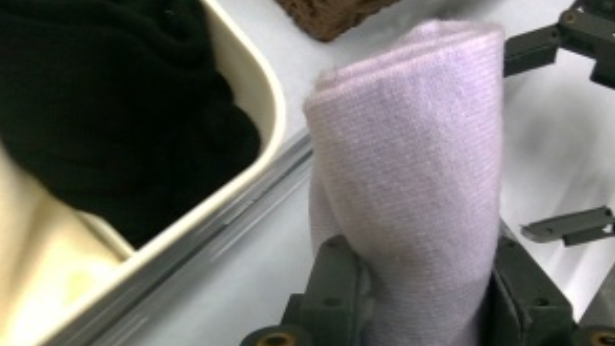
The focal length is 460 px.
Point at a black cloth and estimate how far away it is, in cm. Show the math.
Location: (122, 124)
Endpoints: (0, 135), (209, 42)
Span in the image = √((209 - 0)² + (135 - 42)²) = 229 px
Real span ≈ 5.5 cm
Depth = focal length · real span / span in the image = 460 · 5.5 / 229 = 11.0 cm
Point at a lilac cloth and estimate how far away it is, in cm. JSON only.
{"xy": [401, 110], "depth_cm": 7.3}
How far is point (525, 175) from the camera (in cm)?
28.9
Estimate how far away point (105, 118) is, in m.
0.117
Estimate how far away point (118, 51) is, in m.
0.106
